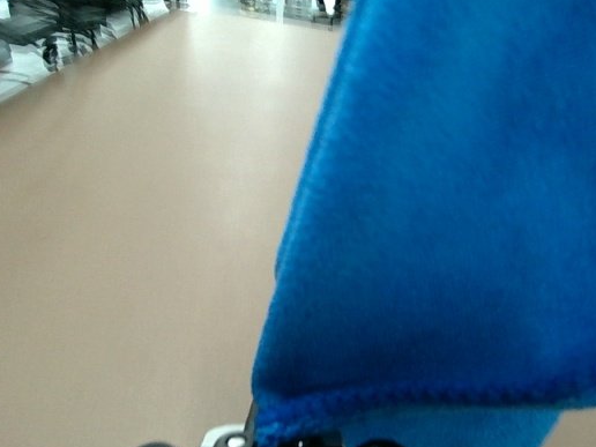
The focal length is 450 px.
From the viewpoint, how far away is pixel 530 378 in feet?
0.341

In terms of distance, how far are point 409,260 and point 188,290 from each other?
28.9 cm

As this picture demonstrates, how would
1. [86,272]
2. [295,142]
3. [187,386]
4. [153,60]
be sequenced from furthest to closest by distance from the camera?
[153,60] > [295,142] > [86,272] > [187,386]

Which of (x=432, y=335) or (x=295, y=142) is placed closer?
(x=432, y=335)

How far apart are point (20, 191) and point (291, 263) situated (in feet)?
1.486

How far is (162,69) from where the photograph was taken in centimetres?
87.7

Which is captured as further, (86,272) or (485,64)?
(86,272)

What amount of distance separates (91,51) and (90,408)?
0.851 metres

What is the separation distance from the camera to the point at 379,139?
0.330 feet

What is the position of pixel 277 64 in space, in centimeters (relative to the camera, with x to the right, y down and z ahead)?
(-4.5, -35.8, 101.8)

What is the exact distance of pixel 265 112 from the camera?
0.737 m

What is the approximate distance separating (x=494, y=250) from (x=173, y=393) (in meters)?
0.244

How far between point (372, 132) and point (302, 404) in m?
0.070

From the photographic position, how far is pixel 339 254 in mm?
106

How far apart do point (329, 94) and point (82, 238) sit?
14.10 inches

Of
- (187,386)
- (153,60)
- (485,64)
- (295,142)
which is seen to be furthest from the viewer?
(153,60)

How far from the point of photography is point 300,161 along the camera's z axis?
1.959 ft

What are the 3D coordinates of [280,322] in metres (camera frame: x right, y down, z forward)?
(-0.004, 0.025, 0.112)

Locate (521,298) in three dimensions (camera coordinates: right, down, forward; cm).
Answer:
(5.3, 1.8, 10.3)

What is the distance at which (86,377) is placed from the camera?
287 mm

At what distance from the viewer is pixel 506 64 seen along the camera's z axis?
0.098 m

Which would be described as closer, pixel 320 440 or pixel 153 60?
pixel 320 440

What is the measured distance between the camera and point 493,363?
107mm
